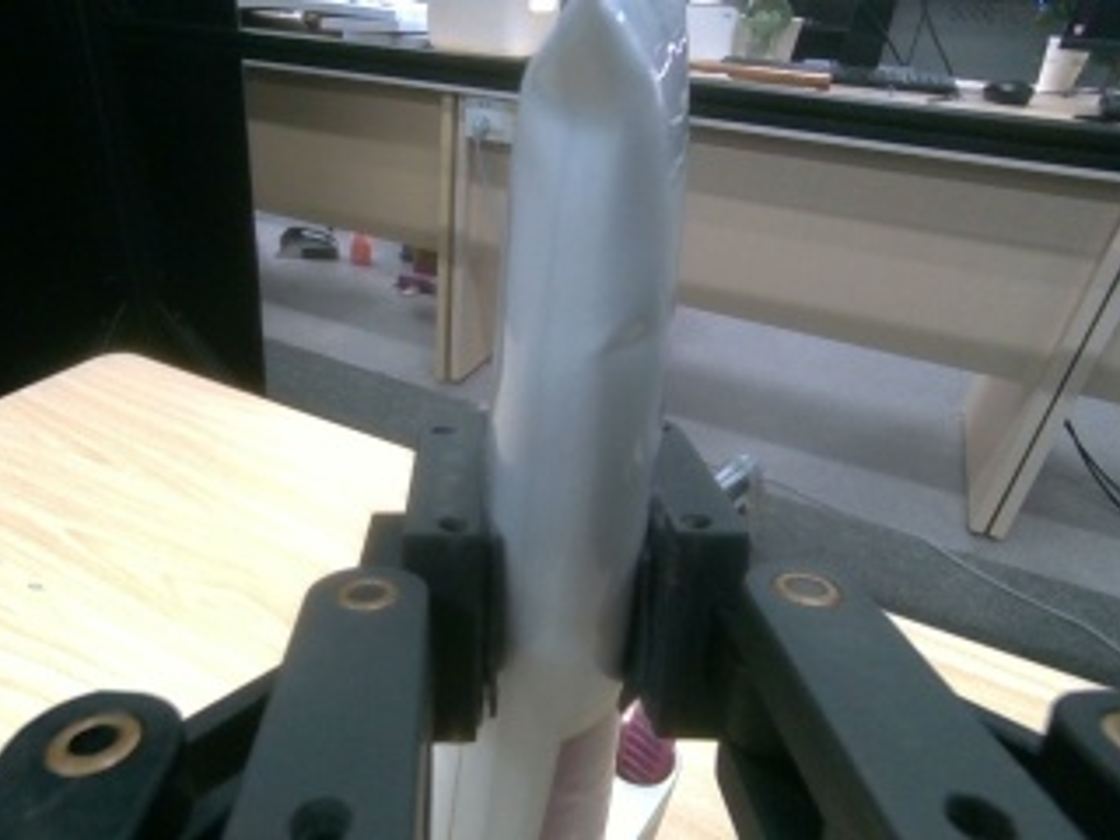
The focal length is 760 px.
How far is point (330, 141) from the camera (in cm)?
176.2
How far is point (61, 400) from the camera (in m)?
0.53
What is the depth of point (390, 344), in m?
2.09
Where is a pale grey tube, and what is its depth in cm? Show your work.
Pixel: (586, 316)
Edges: (495, 411), (659, 430)
Size in the image = √((659 − 495)² + (430 − 411)²) = 165 px
Physical size ≈ 1.6 cm
Depth = focal length × physical size / size in the image = 760 × 1.6 / 165 = 7.4 cm
